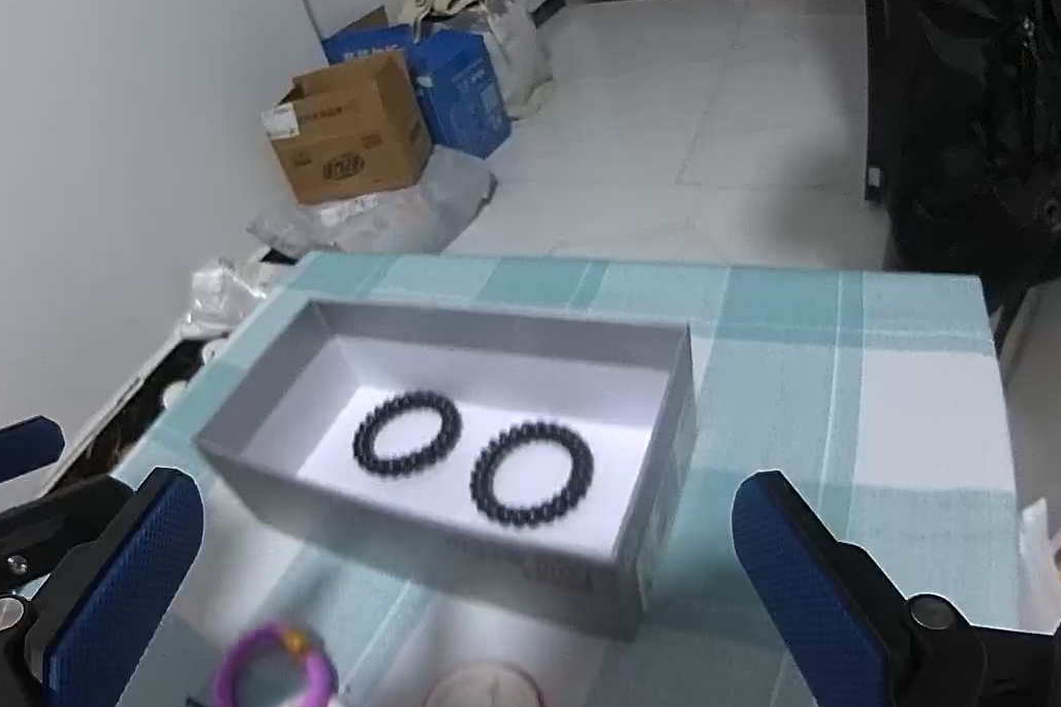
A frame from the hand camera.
Q: If the robot grabbed at the view's centre and missed the box @ <347, 133>, on which side of the box @ <347, 133> did that attempt land, left or right?
A: Right.
Q: If the frame stays fixed, which way must the picture move to put the black bag @ <972, 181> in the centre, right or left?
A: Left.
